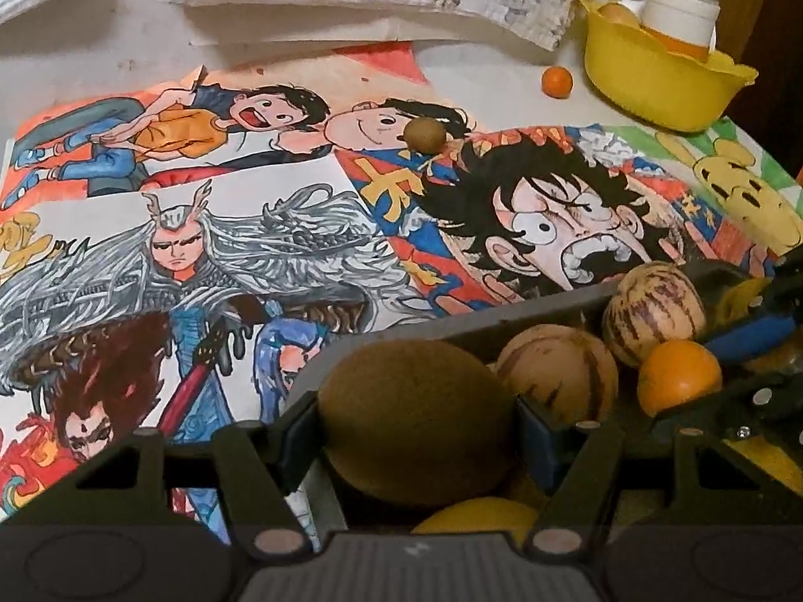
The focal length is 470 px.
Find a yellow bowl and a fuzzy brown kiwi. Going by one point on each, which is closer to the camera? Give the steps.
Yellow bowl: at (674, 91), depth ≈ 40.2 cm
Fuzzy brown kiwi: at (415, 418), depth ≈ 13.3 cm
Depths: 13.3 < 40.2
Answer: fuzzy brown kiwi
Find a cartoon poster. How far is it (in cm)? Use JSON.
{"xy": [177, 310], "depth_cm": 19.8}
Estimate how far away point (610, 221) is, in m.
0.31
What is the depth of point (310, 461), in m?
0.12
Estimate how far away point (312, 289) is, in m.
0.23
